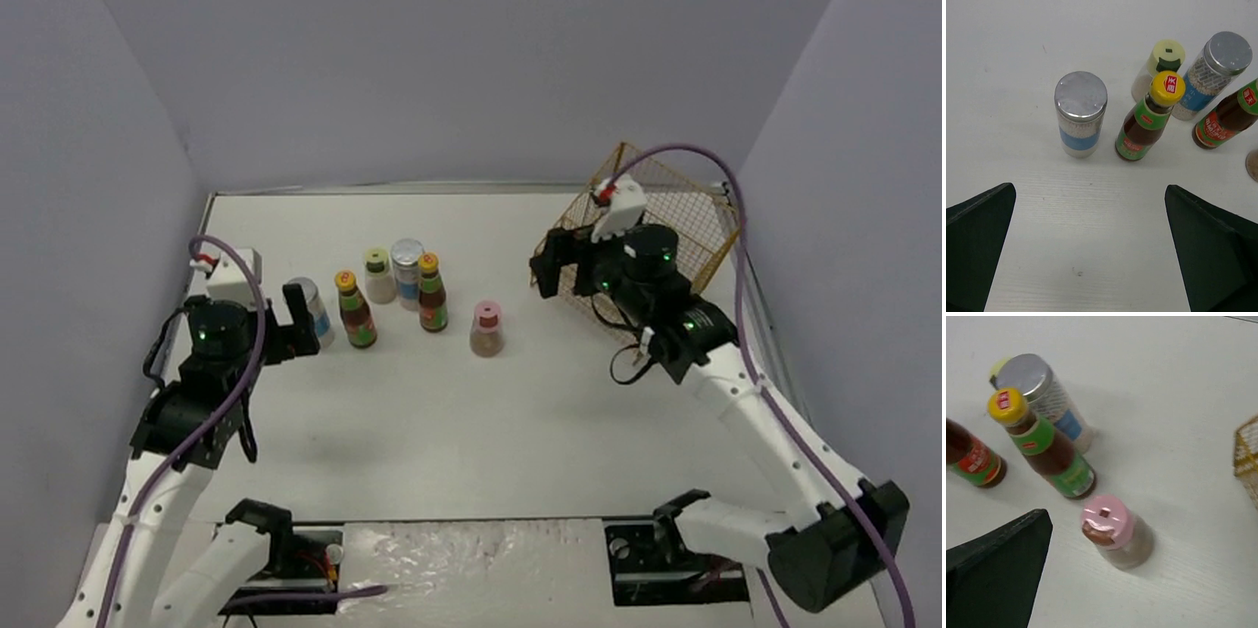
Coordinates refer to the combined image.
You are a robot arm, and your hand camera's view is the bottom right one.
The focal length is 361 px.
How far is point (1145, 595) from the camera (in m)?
0.404
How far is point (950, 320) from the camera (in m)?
0.655
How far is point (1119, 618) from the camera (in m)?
0.398
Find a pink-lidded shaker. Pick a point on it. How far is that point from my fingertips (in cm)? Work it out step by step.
Where the fingertips would meet: at (1155, 517), depth: about 14.9 cm
Pink-lidded shaker: at (1115, 530), depth: about 33.1 cm
Forward = object depth - fingertip depth = 33.1 - 14.9 = 18.2 cm
Right of the fingertips: about -3.7 cm
Down from the fingertips: about 3.8 cm
Total distance = sqrt(forward^2 + right^2 + down^2) = sqrt(18.2^2 + (-3.7)^2 + 3.8^2) = 19.0 cm
